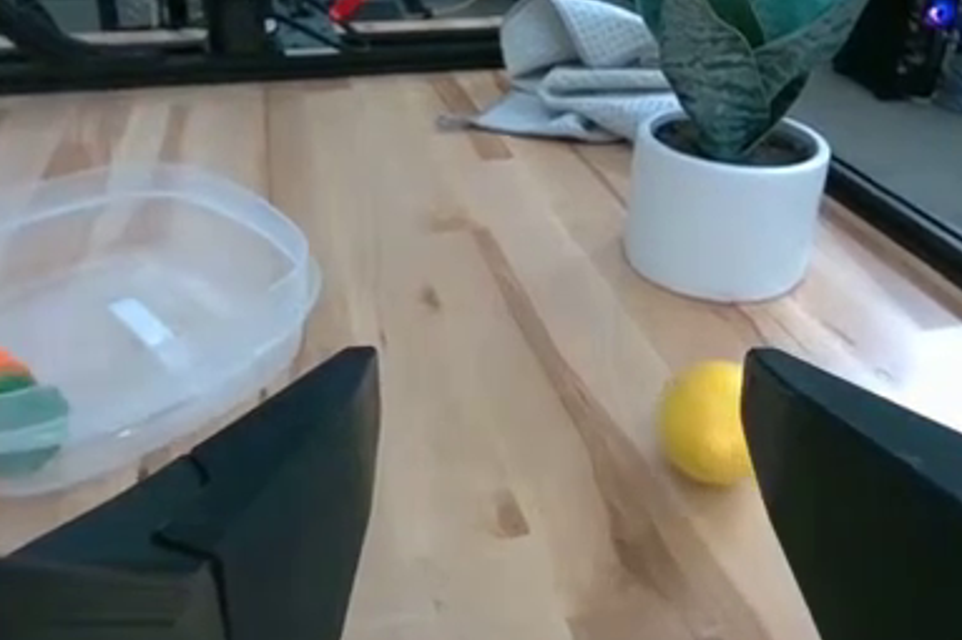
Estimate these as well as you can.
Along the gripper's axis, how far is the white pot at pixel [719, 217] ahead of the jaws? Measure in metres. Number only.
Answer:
0.281
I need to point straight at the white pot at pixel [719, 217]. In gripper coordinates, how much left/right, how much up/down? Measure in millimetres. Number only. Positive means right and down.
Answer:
[93, 73]
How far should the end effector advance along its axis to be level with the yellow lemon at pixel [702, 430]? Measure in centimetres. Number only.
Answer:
15.4
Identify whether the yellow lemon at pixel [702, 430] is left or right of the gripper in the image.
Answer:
right
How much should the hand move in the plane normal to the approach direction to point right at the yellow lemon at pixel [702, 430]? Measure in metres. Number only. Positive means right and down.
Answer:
[0.059, 0.110]
